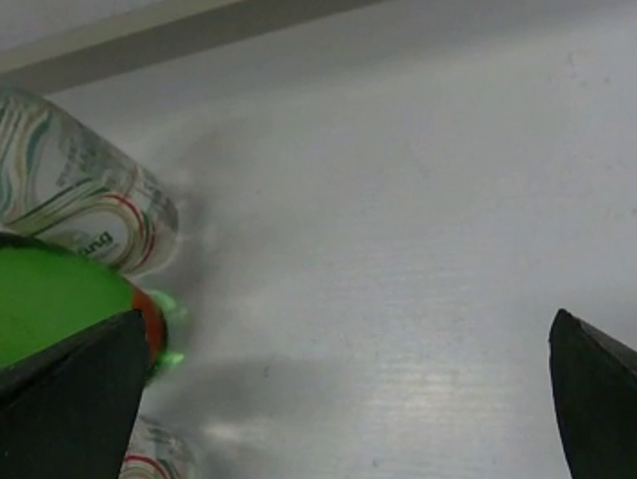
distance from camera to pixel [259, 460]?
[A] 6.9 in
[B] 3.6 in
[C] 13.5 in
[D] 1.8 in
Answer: [C]
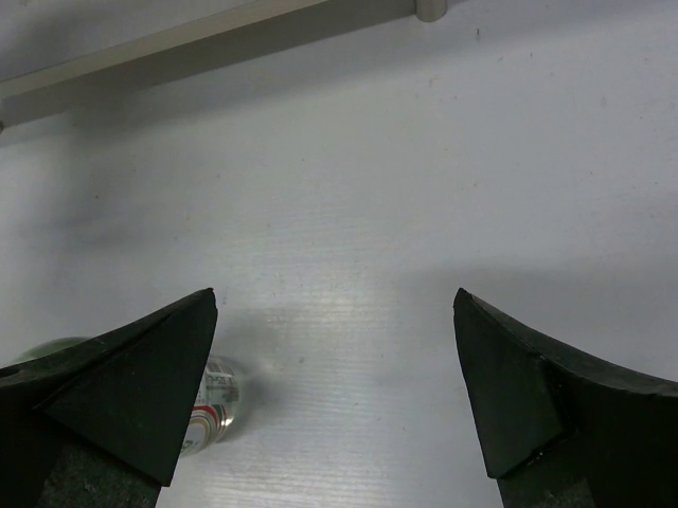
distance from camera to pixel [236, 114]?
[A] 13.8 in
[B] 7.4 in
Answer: [A]
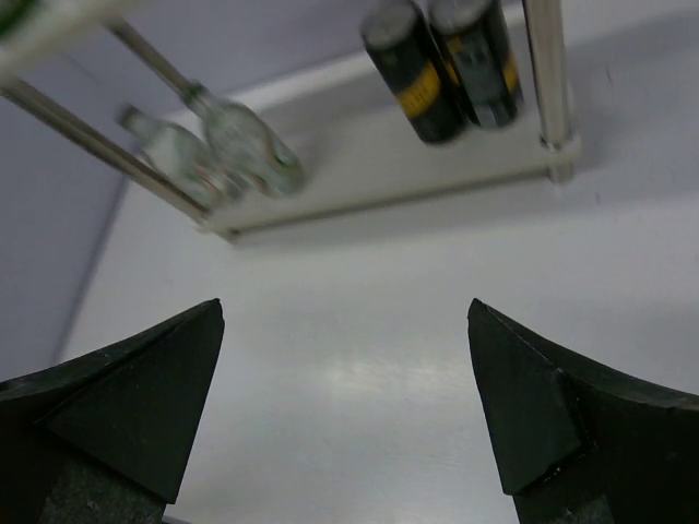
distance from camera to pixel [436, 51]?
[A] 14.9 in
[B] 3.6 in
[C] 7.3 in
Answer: [A]
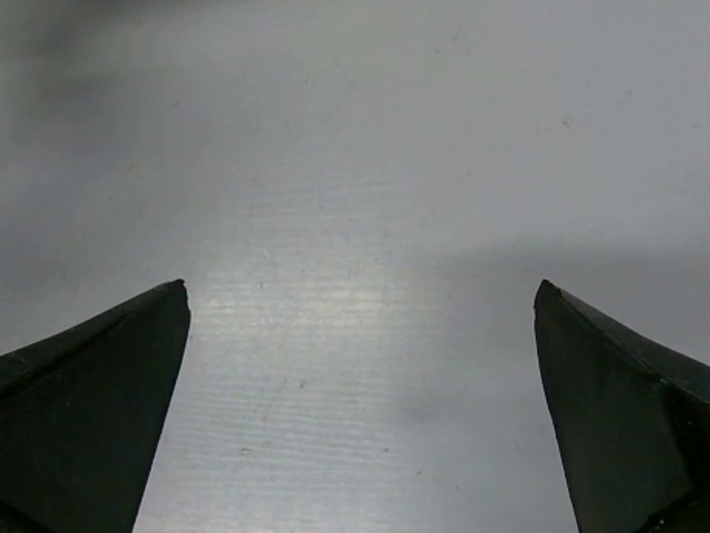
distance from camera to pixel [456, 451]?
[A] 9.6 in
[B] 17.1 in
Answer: [A]
